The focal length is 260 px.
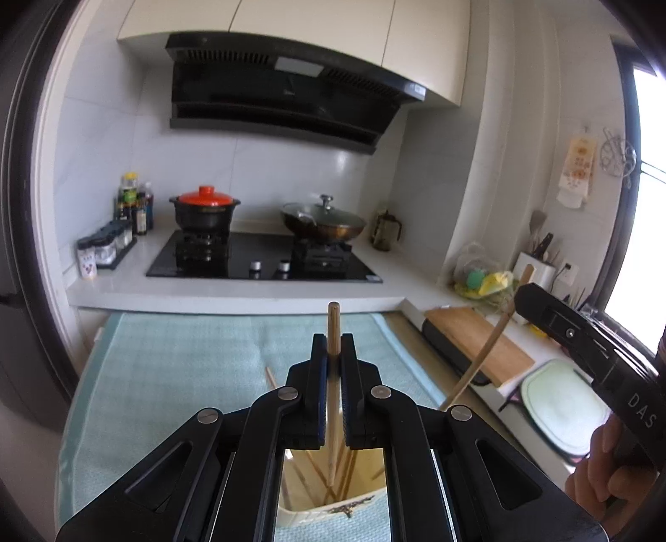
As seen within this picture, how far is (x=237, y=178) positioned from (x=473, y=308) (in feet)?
3.539

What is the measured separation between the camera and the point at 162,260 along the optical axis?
689mm

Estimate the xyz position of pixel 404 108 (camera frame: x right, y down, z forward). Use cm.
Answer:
(36.4, -83.0, 110.3)

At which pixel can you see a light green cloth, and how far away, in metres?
(186, 354), 0.473 metres

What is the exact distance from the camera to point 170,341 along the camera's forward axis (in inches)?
19.34

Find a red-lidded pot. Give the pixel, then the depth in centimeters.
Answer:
[206, 207], 71.7 centimeters

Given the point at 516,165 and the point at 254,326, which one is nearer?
the point at 254,326

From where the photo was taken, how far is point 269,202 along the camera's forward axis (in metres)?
1.124

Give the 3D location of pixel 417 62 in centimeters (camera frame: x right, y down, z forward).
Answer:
(30.7, -75.6, 67.5)

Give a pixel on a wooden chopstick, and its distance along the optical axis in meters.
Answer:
(333,375), 0.108 meters

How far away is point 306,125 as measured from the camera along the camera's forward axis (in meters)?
0.936

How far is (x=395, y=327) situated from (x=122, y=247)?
3.081 feet

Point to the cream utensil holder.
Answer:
[358, 499]

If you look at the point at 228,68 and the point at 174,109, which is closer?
the point at 228,68

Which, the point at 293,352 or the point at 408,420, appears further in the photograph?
the point at 293,352

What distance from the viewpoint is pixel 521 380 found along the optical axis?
0.483 m

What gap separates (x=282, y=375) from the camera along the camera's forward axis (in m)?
0.503

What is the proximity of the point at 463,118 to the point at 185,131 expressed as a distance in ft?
3.743

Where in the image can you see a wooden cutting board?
(479, 346)

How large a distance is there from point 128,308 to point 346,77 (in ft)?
3.228

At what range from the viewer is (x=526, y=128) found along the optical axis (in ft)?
2.306

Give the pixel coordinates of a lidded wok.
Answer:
[324, 220]

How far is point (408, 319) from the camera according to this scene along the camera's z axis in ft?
2.657
